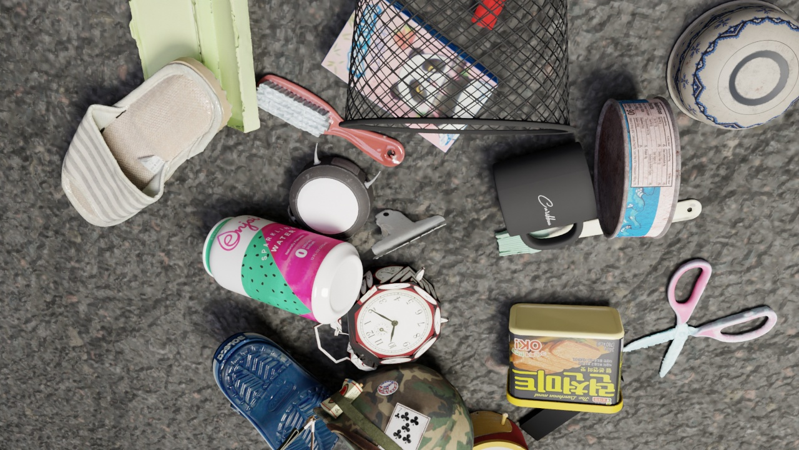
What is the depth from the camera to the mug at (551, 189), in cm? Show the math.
Edge pixels: (536, 151), (558, 247)
Physical size across the line of sight ≈ 10.2 cm
Size in pixels = √((558 − 536)² + (247 − 151)²) = 98 px
Focal length ≈ 570 px
Depth = focal length × physical size / size in pixels = 570 × 10.2 / 98 = 59.3 cm
